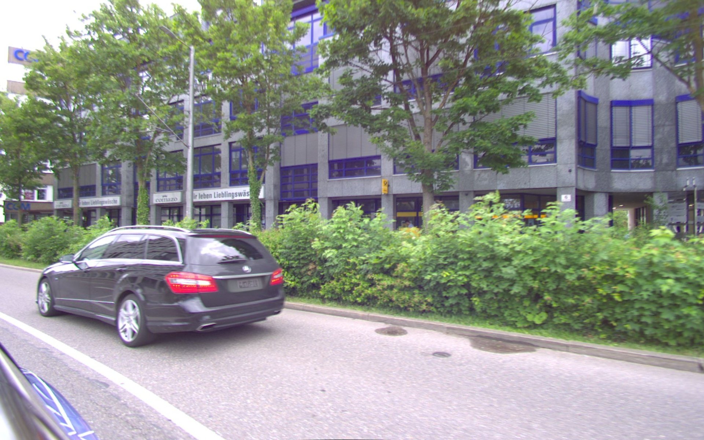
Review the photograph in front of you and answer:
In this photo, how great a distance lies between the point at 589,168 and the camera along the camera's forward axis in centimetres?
1554

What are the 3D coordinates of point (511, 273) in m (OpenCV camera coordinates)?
(2.26, 0.73, 5.01)

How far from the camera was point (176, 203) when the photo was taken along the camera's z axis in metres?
25.5

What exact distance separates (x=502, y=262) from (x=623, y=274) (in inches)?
55.3

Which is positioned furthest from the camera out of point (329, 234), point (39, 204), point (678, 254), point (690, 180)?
point (39, 204)

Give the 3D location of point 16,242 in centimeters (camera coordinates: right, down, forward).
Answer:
(-1373, 95, 1523)

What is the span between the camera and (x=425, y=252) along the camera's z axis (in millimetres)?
5719

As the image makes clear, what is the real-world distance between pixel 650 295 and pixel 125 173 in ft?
107

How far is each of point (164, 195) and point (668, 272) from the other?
27.5m

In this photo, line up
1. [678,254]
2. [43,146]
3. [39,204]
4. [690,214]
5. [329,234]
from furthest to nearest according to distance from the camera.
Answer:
[39,204] → [43,146] → [690,214] → [329,234] → [678,254]

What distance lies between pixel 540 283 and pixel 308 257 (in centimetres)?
314

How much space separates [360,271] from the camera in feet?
22.2

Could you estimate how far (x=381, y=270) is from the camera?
6.35 m

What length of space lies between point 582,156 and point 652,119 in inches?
126

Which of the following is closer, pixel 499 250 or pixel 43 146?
pixel 499 250

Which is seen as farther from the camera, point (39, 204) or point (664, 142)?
point (39, 204)

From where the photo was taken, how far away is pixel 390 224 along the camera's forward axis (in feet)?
22.0

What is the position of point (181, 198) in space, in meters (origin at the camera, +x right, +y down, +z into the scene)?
(-11.38, -1.35, 25.18)

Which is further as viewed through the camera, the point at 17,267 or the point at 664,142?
the point at 664,142

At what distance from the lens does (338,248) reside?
7183 mm

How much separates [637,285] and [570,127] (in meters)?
11.7

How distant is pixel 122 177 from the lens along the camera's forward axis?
106 ft

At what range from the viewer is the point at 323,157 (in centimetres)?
1961
